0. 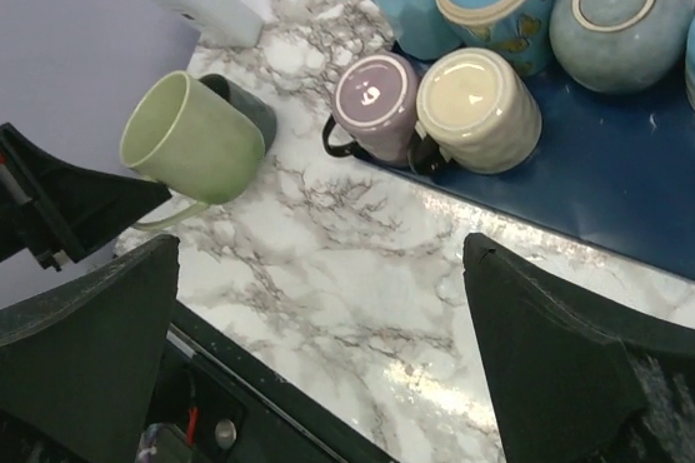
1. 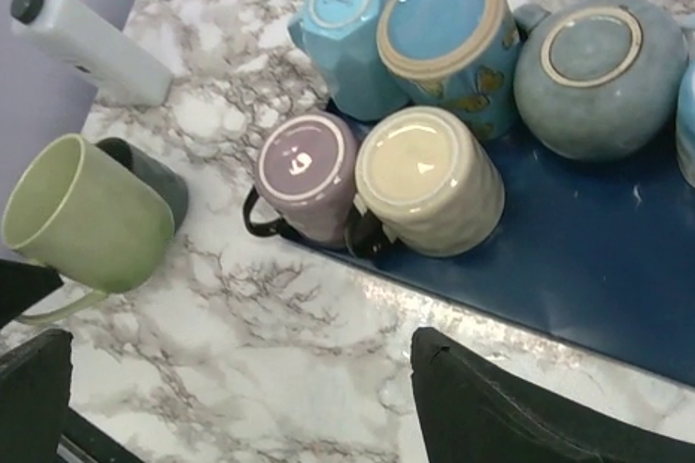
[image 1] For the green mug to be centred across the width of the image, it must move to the right.
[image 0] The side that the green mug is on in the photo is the left.
